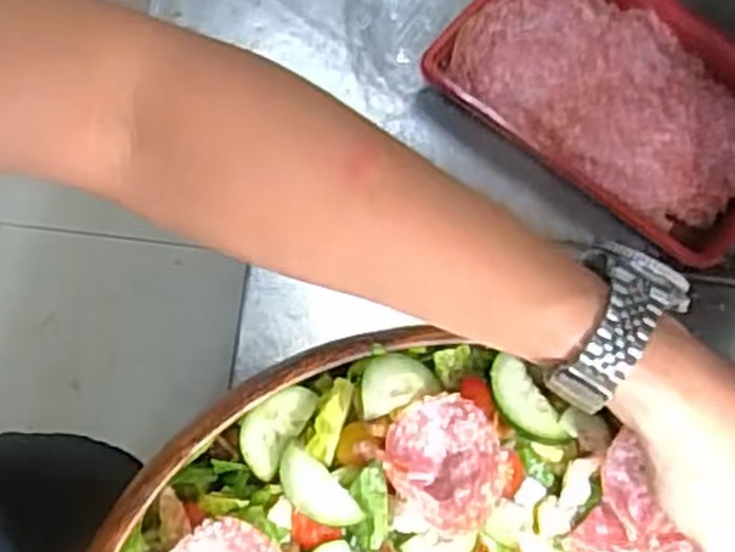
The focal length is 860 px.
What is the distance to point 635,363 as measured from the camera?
320 millimetres

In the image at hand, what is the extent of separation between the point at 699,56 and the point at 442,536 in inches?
15.56

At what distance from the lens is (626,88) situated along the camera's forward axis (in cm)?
58.7

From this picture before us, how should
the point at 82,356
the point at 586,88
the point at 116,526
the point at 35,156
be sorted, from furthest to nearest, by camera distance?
the point at 82,356, the point at 586,88, the point at 116,526, the point at 35,156

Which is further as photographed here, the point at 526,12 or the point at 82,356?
the point at 82,356

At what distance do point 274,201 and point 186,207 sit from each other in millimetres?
36

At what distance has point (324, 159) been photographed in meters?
0.314

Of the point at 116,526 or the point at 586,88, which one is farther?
the point at 586,88

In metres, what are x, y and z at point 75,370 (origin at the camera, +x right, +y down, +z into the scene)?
(-0.489, 0.158, 1.397)

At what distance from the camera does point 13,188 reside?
1513mm

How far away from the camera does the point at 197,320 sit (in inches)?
55.21

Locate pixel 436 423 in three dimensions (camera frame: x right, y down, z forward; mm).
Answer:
(32, 70, 407)

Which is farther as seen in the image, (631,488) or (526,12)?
(526,12)

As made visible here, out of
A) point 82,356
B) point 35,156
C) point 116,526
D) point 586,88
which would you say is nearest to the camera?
point 35,156

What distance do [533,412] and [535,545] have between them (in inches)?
2.42

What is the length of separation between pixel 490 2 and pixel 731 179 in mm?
195

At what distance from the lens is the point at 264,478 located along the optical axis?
1.317 ft

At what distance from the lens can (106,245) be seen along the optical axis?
4.841 feet

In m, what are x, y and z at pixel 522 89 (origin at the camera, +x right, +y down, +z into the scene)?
(0.101, -0.123, 0.593)

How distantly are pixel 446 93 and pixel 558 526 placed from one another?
0.311 meters

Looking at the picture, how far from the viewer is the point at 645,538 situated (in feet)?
1.249

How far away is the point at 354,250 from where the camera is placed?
12.95 inches

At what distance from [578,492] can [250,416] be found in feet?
0.513
